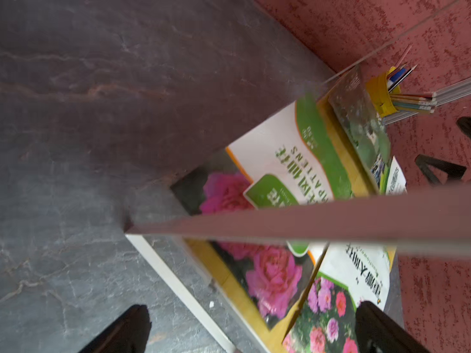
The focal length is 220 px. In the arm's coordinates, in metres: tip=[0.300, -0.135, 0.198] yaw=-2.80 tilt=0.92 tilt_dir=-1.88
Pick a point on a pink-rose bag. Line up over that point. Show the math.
Pink-rose bag: at (262, 267)
Going straight down, the gripper lands at: (221, 300)
Offset right in the picture ≈ 0.026 m
Offset up in the picture ≈ 0.015 m
Picture right, in the arm's axes = (cos(yaw), sin(yaw)) = (cos(-2.80), sin(-2.80)) = (-0.942, -0.335)
Picture up, in the arm's axes = (-sin(yaw), cos(yaw)) = (0.335, -0.942)
Move = offset right × picture right + offset up × picture up = 0.026 × (-0.942, -0.335) + 0.015 × (0.335, -0.942) = (-0.019, -0.023) m
Target = tip + move = (0.300, -0.135) + (-0.019, -0.023) = (0.281, -0.158) m
Distance to move = √((-0.019)² + (-0.023)²) = 0.030 m
Already lined up (within 0.02 m)? 0.030 ≥ 0.02, so no
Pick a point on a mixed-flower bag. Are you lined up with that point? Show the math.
Mixed-flower bag: at (329, 326)
Going straight down, the gripper lands at: (221, 300)
Offset right in the picture ≈ 0.090 m
Offset up in the picture ≈ -0.029 m
Picture right, in the arm's axes = (cos(yaw), sin(yaw)) = (cos(-2.80), sin(-2.80)) = (-0.942, -0.335)
Picture up, in the arm's axes = (-sin(yaw), cos(yaw)) = (0.335, -0.942)
Move = offset right × picture right + offset up × picture up = 0.090 × (-0.942, -0.335) + (-0.029) × (0.335, -0.942) = (-0.094, -0.003) m
Target = tip + move = (0.300, -0.135) + (-0.094, -0.003) = (0.206, -0.138) m
Distance to move = √((-0.094)² + (-0.003)²) = 0.094 m
Lined up (within 0.02 m)? 0.094 ≥ 0.02, so no
